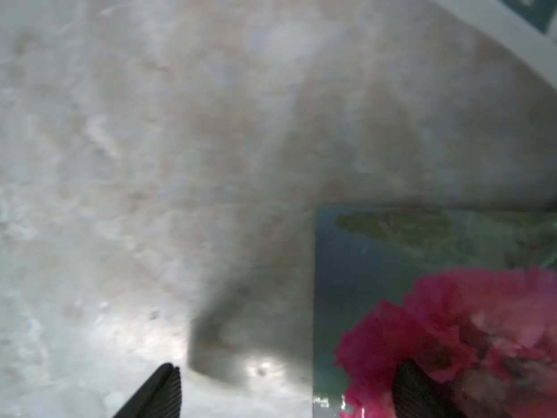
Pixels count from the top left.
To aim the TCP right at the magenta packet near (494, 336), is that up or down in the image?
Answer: up
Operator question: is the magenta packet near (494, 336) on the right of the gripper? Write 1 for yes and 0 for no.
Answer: 1
